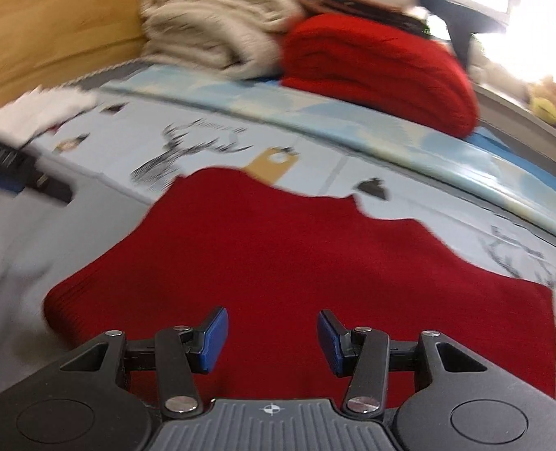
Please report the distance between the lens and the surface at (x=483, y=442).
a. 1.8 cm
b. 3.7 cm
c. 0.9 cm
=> b. 3.7 cm
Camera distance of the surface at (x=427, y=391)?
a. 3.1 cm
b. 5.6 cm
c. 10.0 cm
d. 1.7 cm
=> b. 5.6 cm
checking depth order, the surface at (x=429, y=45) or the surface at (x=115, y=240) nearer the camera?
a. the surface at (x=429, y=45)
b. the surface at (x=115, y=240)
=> b. the surface at (x=115, y=240)
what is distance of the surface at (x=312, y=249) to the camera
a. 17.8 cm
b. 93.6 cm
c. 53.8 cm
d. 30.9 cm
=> d. 30.9 cm
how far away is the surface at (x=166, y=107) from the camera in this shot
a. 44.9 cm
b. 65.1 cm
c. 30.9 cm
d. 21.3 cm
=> b. 65.1 cm
